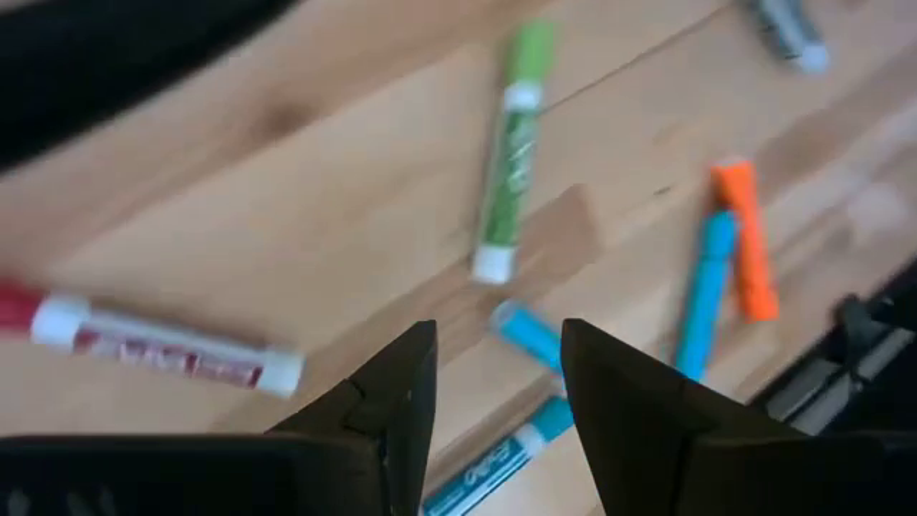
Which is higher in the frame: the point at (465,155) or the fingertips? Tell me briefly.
In the frame, the point at (465,155) appears higher than the fingertips.
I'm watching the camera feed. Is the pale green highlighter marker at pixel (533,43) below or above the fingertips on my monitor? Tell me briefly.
The pale green highlighter marker at pixel (533,43) appears above the fingertips in the shot.
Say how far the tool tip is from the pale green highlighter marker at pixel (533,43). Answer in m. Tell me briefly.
Estimated at 0.153 metres.
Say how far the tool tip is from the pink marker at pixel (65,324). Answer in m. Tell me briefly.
Estimated at 0.158 metres.
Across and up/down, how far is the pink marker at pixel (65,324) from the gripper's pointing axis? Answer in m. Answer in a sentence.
It's 0.149 metres to the left and 0.020 metres down in the gripper's frame.
